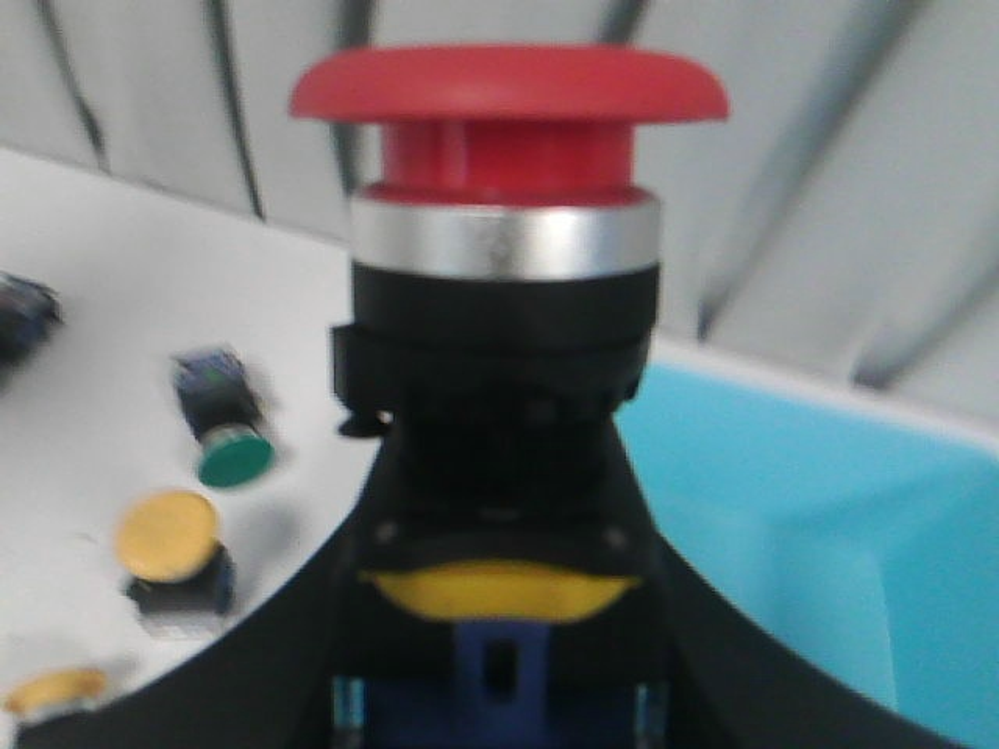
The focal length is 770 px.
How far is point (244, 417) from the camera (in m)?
0.41
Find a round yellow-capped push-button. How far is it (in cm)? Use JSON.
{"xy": [167, 534], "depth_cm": 30.5}
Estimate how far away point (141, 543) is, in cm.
30.1
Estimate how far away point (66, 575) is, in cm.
36.8
